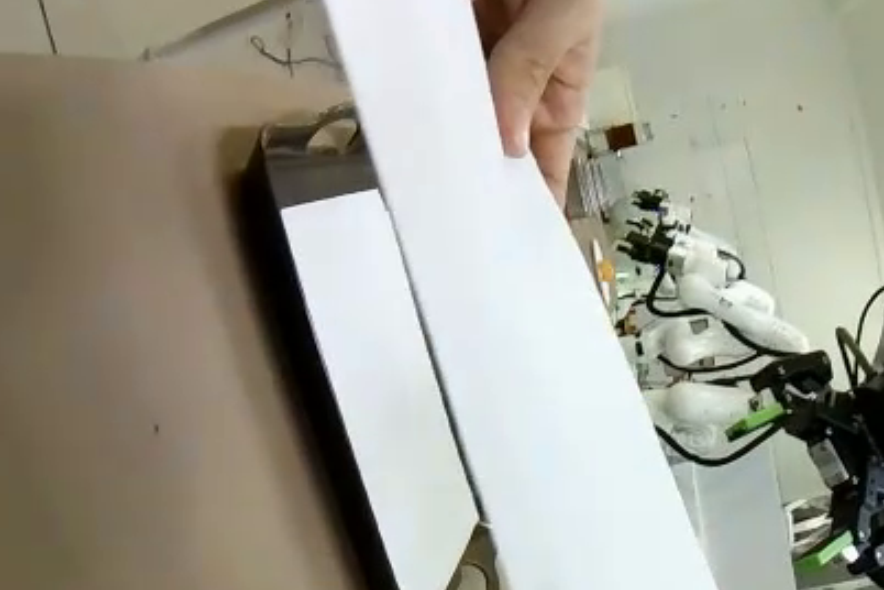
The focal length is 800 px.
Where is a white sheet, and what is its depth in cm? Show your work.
Position in the image: (359, 304)
Endpoints: (330, 199), (444, 586)
Apparent size = √((444 - 330)² + (586 - 199)²) = 403 px
Real size ≈ 30.9 cm
Distance from the camera = focal length × real size / apparent size = 800 × 30.9 / 403 = 61.3 cm
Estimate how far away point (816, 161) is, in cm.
445.8
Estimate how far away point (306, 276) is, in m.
0.50
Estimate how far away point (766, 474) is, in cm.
234.0
